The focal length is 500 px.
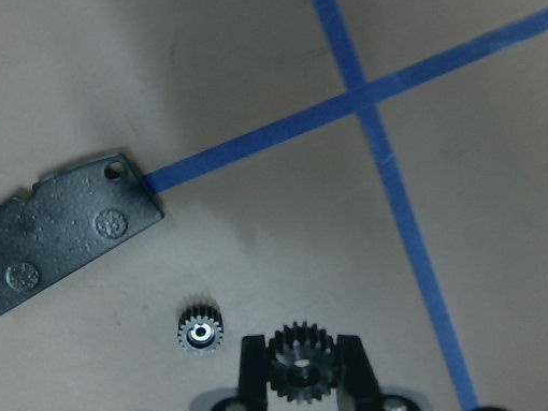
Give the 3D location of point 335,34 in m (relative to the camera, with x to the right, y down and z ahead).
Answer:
(0.027, -0.074, 0.212)

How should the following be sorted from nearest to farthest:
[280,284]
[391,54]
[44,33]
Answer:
[44,33], [391,54], [280,284]

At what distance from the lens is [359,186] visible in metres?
0.23

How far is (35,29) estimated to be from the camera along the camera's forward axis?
0.20 m

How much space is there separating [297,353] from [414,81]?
0.14m

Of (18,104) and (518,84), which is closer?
(18,104)

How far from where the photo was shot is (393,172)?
0.23 metres

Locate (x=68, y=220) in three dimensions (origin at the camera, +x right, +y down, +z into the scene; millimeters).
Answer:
(-86, 6, 206)

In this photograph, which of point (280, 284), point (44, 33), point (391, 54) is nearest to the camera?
point (44, 33)

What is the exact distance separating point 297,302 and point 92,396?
0.359ft

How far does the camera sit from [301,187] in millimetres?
229

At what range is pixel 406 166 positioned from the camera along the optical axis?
0.23 m

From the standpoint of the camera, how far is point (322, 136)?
0.734ft

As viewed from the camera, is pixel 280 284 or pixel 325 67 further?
pixel 280 284

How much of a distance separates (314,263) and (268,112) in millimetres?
76

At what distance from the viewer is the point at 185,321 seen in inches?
9.26

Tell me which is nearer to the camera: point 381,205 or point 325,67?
point 325,67

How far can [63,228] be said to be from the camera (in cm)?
20.6

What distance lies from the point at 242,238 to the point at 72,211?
0.07m

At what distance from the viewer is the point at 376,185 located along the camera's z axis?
23.4cm

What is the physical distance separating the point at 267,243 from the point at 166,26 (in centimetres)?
10.6

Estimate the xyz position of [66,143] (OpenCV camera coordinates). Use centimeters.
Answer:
(-8.9, -2.7, 20.9)

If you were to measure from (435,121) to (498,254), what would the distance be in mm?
77
